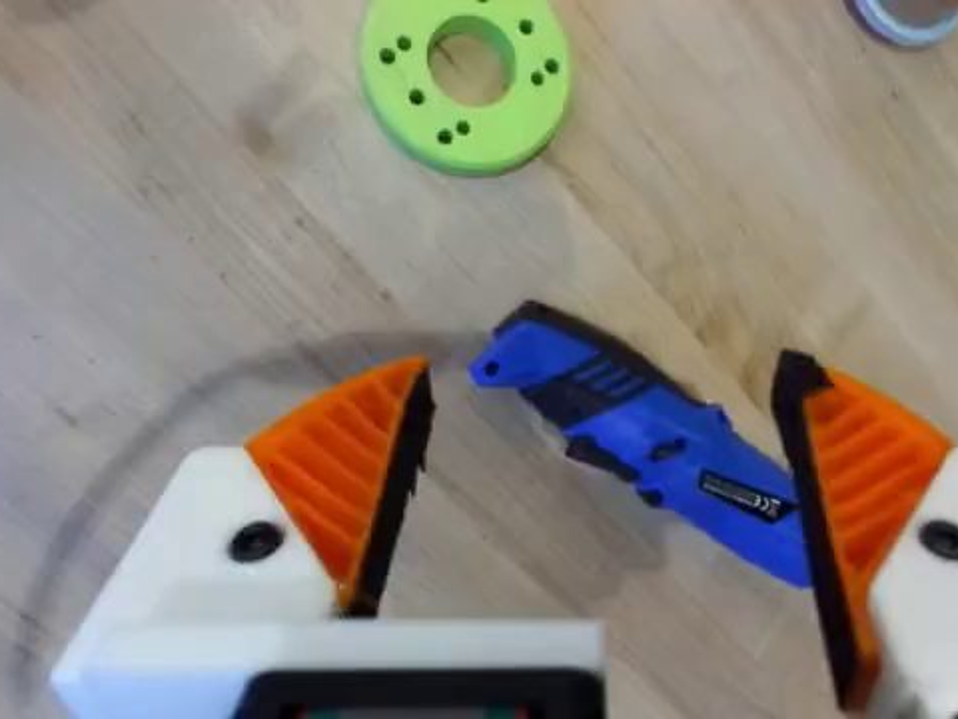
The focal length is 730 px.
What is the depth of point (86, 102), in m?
0.277
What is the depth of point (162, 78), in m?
0.285
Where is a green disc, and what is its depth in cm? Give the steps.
Position in the image: (474, 140)
Opposite edges: (366, 86), (569, 86)
Apparent size = 569 - 366 = 203 px
Physical size ≈ 8.5 cm
Distance from the camera = focal length * physical size / apparent size = 730 * 8.5 / 203 = 30.6 cm
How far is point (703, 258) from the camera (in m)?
0.362
